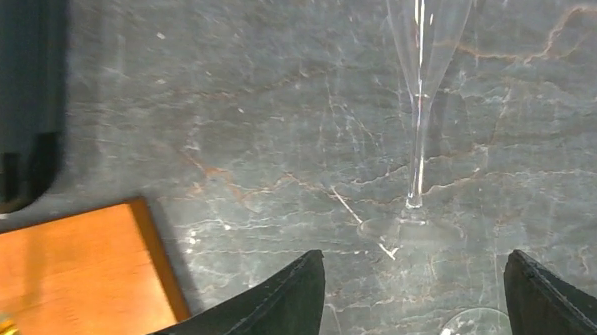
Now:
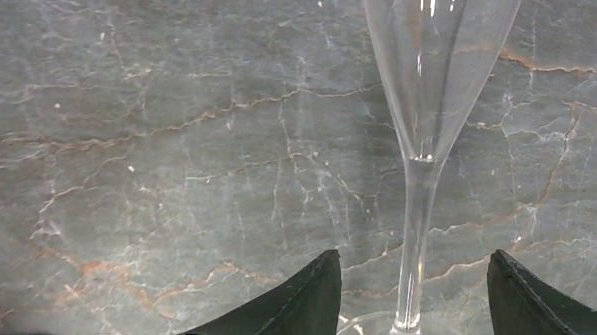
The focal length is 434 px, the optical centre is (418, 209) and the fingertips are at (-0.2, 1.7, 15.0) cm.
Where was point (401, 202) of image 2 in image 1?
[398, 138]
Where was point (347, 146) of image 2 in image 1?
[364, 101]
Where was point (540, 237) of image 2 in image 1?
[492, 169]
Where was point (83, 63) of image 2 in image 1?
[225, 50]
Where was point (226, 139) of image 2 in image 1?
[294, 94]
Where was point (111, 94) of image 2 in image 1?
[236, 67]
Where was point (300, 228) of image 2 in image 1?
[334, 153]
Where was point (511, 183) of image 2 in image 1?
[469, 129]
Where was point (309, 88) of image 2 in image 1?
[343, 65]
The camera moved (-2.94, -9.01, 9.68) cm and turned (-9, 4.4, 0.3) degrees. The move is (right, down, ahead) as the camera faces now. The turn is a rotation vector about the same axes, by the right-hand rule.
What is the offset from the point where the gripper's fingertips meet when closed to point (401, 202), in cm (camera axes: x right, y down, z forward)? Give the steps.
In image 1: (398, 138)
Lens distortion: small
Corrected for the turn = (398, 138) rotated by (9, -4.4, -0.3) degrees = (362, 65)
Disparity in y = 65 − 202 = -137 px
Pixels from centre = 65 − 209 = -144 px
Depth = (focal length × move down − pixels from centre × move ahead) ÷ disparity = (434 × (-9.01) − (-144) × 9.68) ÷ (-137) = (-3910.34 − (-1393.92)) ÷ (-137) = -2516.42 ÷ (-137) = 18.4 cm
Right of the camera = (x − centre x) × depth ÷ focal length = (401 − 418) × 18.4 ÷ 434 = -0.7 cm
Down from the camera = (y − centre y) × depth ÷ focal length = (202 − 209) × 18.4 ÷ 434 = -0.3 cm
From the fingertips = (right, down, depth) − fingertips = (-0.7, -0.3, 18.4) − (-0.2, 1.7, 15.0) = (-0.5, -2.0, 3.4) cm
Between the fingers? no
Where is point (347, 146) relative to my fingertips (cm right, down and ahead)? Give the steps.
In image 1: (364, 101)
Lens distortion: small
Corrected for the turn = (364, 101) rotated by (9, -4.4, -0.3) degrees = (325, 23)
Disparity in y = 23 − 146 = -123 px
Pixels from centre = 23 − 209 = -186 px
Depth = (focal length × move down − pixels from centre × move ahead) ÷ disparity = (434 × (-9.01) − (-186) × 9.68) ÷ (-123) = (-3910.34 − (-1800.48)) ÷ (-123) = -2109.86 ÷ (-123) = 17.2 cm
Right of the camera = (x − centre x) × depth ÷ focal length = (347 − 418) × 17.2 ÷ 434 = -2.8 cm
Down from the camera = (y − centre y) × depth ÷ focal length = (146 − 209) × 17.2 ÷ 434 = -2.5 cm
From the fingertips = (right, down, depth) − fingertips = (-2.8, -2.5, 17.2) − (-0.2, 1.7, 15.0) = (-2.6, -4.2, 2.2) cm
Between the fingers? no
